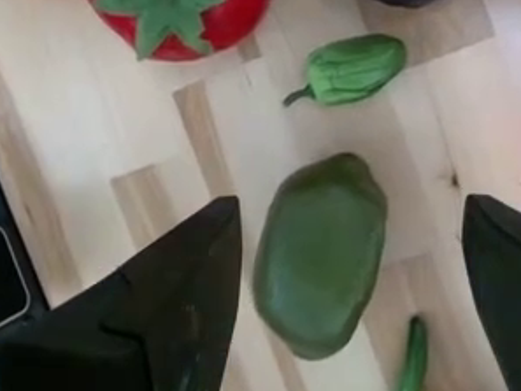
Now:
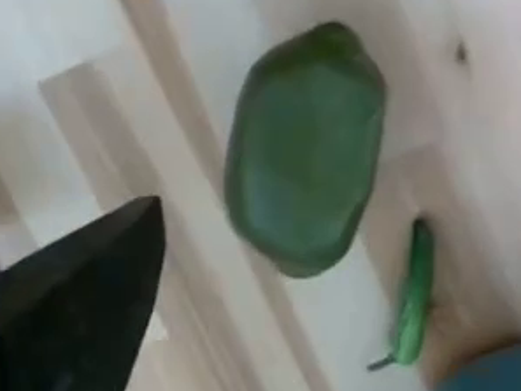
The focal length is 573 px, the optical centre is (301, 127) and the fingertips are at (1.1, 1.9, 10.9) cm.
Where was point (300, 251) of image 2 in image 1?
[311, 338]
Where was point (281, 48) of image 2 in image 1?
[305, 170]
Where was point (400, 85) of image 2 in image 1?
[402, 205]
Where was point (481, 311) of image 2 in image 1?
out of view
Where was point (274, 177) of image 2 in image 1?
[293, 275]
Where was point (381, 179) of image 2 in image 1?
[381, 282]
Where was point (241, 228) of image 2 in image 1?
[264, 314]
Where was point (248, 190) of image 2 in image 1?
[271, 283]
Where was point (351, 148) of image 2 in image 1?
[357, 254]
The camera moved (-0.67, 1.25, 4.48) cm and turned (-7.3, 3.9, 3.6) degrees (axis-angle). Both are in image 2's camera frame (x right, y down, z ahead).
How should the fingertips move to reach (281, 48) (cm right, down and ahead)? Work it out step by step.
Same point in image 1: (305, 170)
Lens distortion: small
Without the rotation = (305, 170) rotated by (7.3, -3.9, -3.6) degrees = (266, 98)
Parallax in y = 98 - 48 = 50 px
Pixels from centre = 98 - 127 = -29 px
Depth = (focal length * move down - pixels from centre * move ahead) / parallax = (573 * 1.25 - (-29) * 4.48) / 50 = (716.25 - (-129.92)) / 50 = 846.17 / 50 = 16.9 cm
Right of the camera = (x - centre x) * depth / focal length = (281 - 301) * 16.9 / 573 = -0.6 cm
Down from the camera = (y - centre y) * depth / focal length = (48 - 127) * 16.9 / 573 = -2.3 cm
From the fingertips = (right, down, depth) - fingertips = (-0.6, -2.3, 16.9) - (1.1, 1.9, 10.9) = (-1.7, -4.2, 6.0) cm
Between the fingers? no
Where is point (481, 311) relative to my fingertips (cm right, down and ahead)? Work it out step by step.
Same point in image 1: out of view, so can't triangulate
Depth by eye: about 21.0 cm
Right of the camera = (x - centre x) * depth / focal length = (481 - 301) * 21.0 / 573 = 6.6 cm
Down from the camera = (y - centre y) * depth / focal length = (311 - 127) * 21.0 / 573 = 6.7 cm
From the fingertips = (right, down, depth) - fingertips = (6.6, 6.7, 21.0) - (1.1, 1.9, 10.9) = (5.5, 4.8, 10.1) cm
Between the fingers? no
